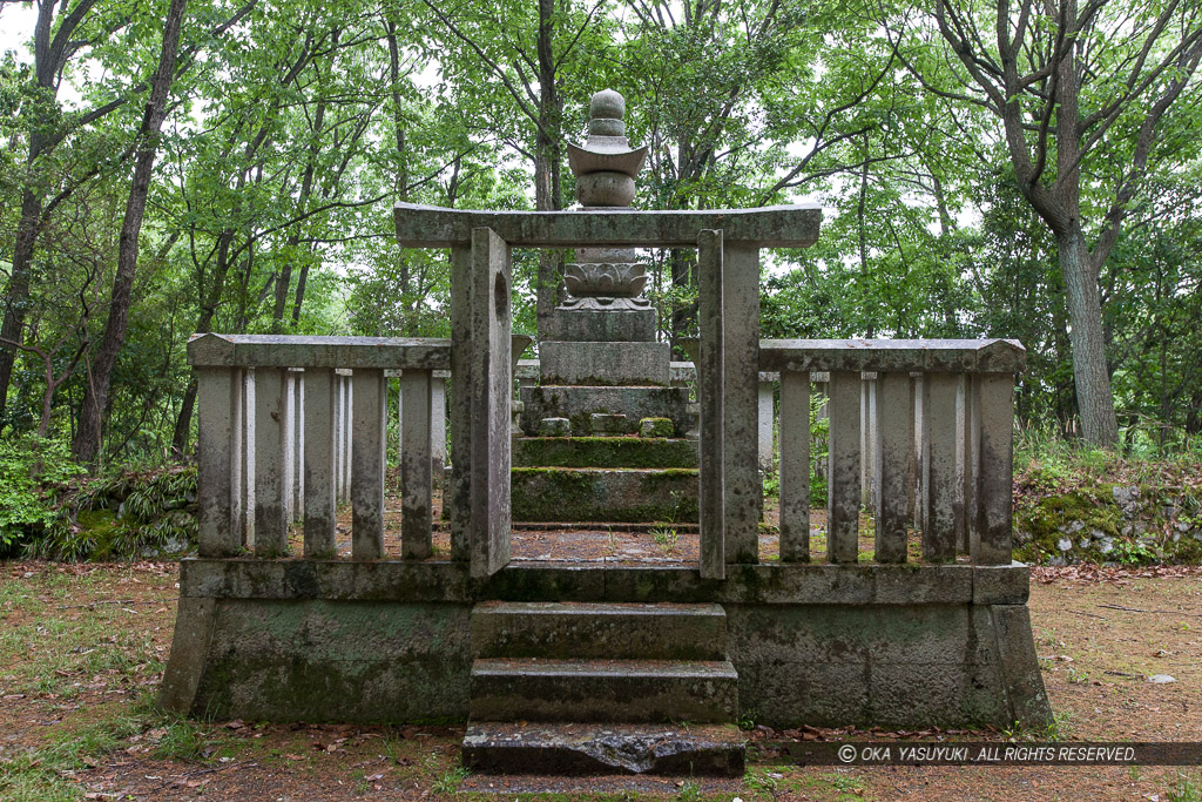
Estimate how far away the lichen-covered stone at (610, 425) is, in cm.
532.0
